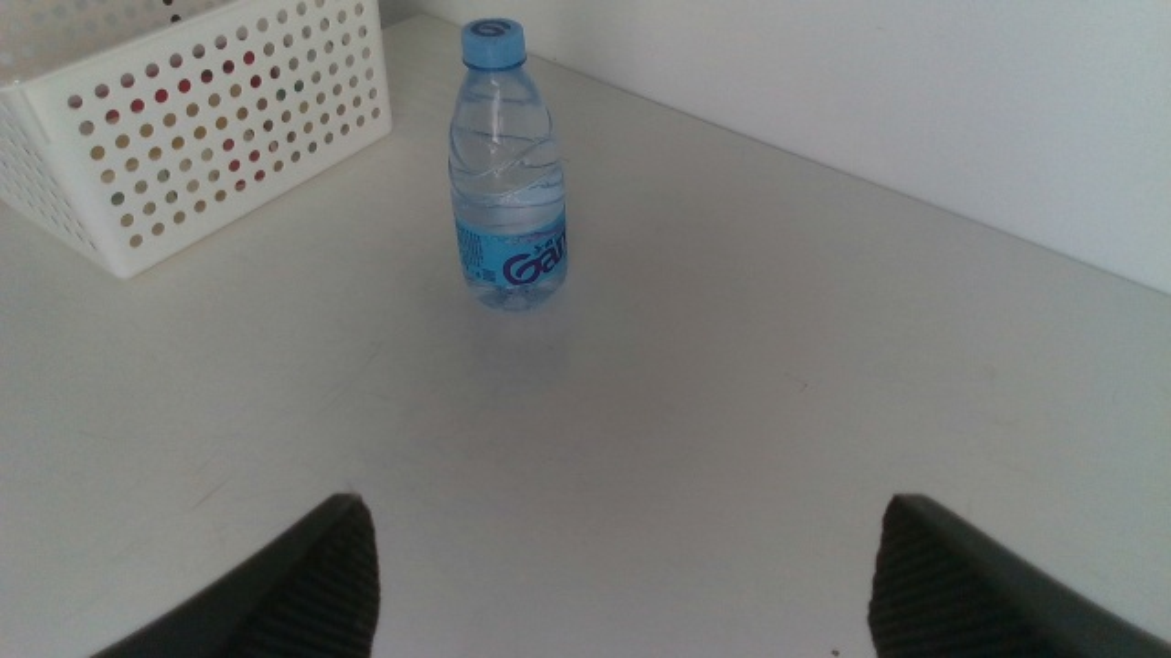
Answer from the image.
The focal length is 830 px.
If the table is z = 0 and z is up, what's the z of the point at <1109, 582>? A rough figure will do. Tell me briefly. It's 0 inches up.
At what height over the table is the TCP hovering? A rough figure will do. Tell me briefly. I'd estimate 9 inches.
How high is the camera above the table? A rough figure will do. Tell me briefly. The camera is at 13 inches.
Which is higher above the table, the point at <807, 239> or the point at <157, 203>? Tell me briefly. It's the point at <157, 203>.
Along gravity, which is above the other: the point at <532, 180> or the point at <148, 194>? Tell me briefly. It's the point at <532, 180>.
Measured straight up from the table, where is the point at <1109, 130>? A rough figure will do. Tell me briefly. Its height is 3 inches.
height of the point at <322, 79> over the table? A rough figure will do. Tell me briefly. It's 3 inches up.
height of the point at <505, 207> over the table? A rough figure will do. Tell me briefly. It's 3 inches up.
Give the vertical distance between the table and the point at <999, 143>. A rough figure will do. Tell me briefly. Its height is 2 inches.
